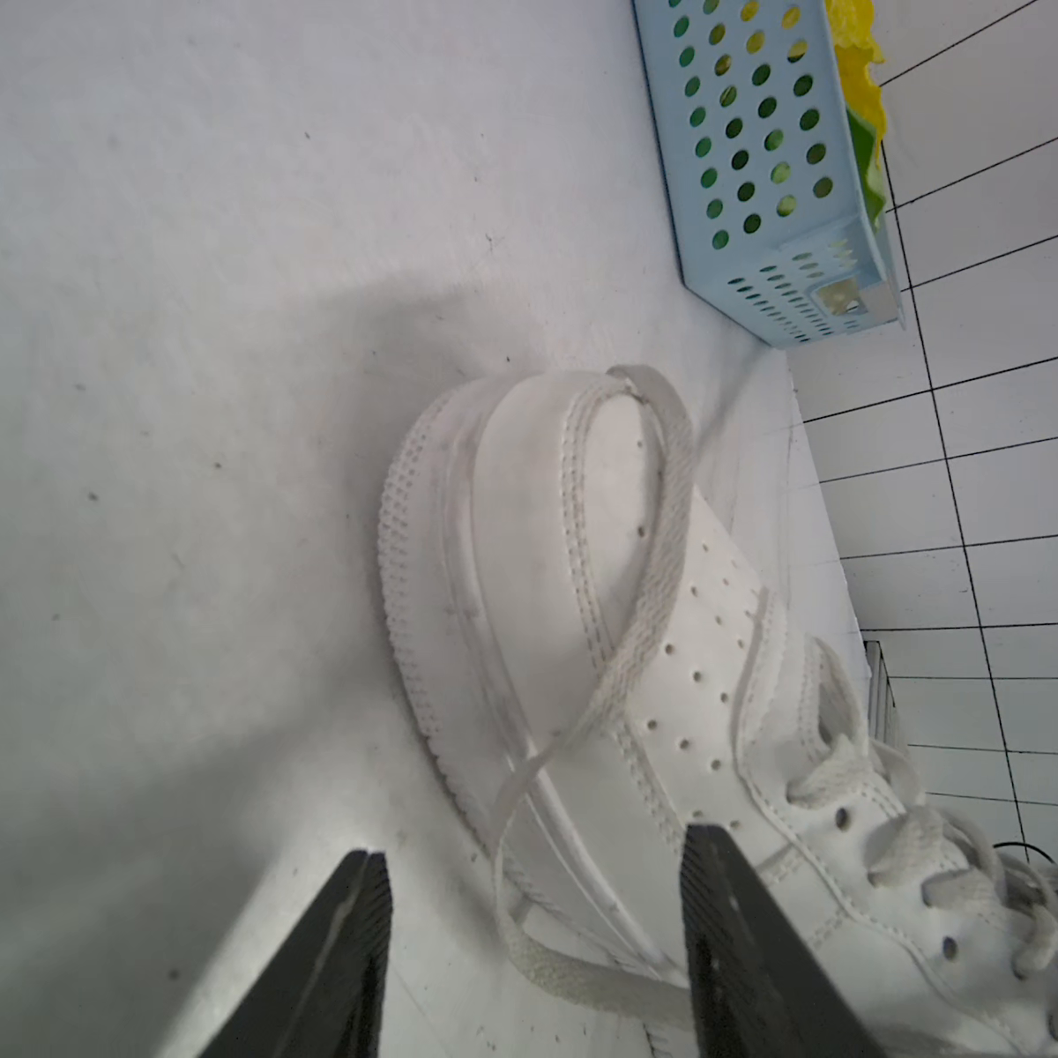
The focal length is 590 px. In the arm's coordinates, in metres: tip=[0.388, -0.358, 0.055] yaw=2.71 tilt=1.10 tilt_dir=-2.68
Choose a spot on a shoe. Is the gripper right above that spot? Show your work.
Shoe: pixel (629, 703)
Where the gripper would land: (370, 843)
Gap right in the picture ≈ 0.018 m
Gap up in the picture ≈ 0.024 m
Picture right, in the arm's axes = (cos(yaw), sin(yaw)) = (cos(2.71), sin(2.71)) = (-0.908, 0.418)
Picture up, in the arm's axes = (-sin(yaw), cos(yaw)) = (-0.418, -0.908)
Move = gap right × picture right + gap up × picture up = 0.018 × (-0.908, 0.418) + 0.024 × (-0.418, -0.908) = (-0.026, -0.014) m
Goal = tip + move = (0.388, -0.358) + (-0.026, -0.014) = (0.362, -0.372) m
Distance to move = √((-0.026)² + (-0.014)²) = 0.030 m
Lined up (within 0.02 m)? 0.030 ≥ 0.02, so no
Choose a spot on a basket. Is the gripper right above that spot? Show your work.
Basket: pixel (782, 248)
Where the gripper would land: (370, 843)
Gap right in the picture ≈ 0.168 m
Gap up in the picture ≈ 0.213 m
Picture right, in the arm's axes = (cos(yaw), sin(yaw)) = (cos(2.71), sin(2.71)) = (-0.908, 0.418)
Picture up, in the arm's axes = (-sin(yaw), cos(yaw)) = (-0.418, -0.908)
Move = gap right × picture right + gap up × picture up = 0.168 × (-0.908, 0.418) + 0.213 × (-0.418, -0.908) = (-0.242, -0.123) m
Goal = tip + move = (0.388, -0.358) + (-0.242, -0.123) = (0.146, -0.481) m
Distance to move = √((-0.242)² + (-0.123)²) = 0.271 m
Lined up (within 0.02 m)? 0.271 ≥ 0.02, so no
